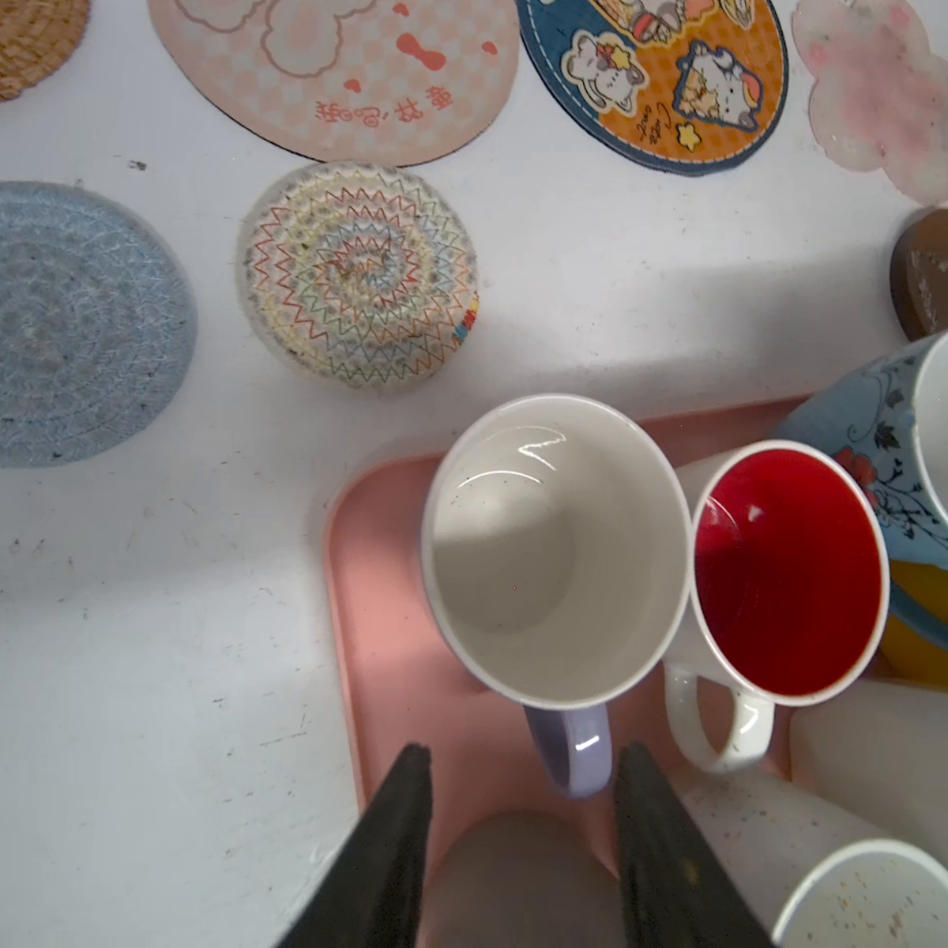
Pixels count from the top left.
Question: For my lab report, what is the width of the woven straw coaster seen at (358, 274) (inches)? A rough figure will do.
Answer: 4 in

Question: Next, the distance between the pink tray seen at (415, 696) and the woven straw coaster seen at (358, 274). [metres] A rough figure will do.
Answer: 0.18 m

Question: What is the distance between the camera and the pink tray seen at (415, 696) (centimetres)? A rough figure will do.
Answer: 22 cm

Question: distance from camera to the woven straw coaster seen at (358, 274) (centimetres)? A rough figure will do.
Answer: 24 cm

